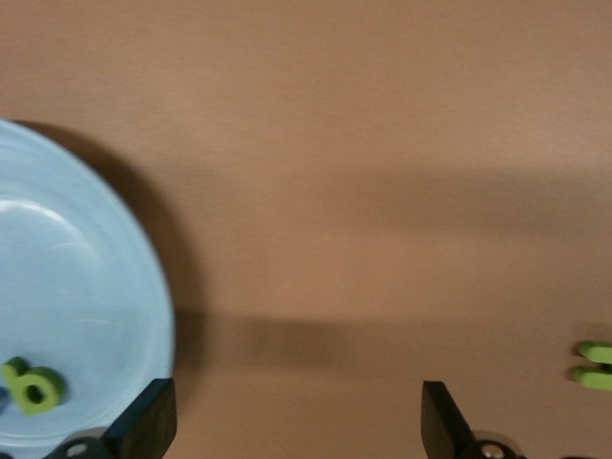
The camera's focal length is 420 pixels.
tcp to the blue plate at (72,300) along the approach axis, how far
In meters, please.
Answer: About 0.059 m along the axis.
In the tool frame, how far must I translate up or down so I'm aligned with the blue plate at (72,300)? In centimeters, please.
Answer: Move the gripper 2.8 cm up.
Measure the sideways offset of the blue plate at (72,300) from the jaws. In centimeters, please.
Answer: 12.3 cm to the left or so.
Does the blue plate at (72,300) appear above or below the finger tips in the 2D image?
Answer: The blue plate at (72,300) appears above the finger tips in the 2D image.
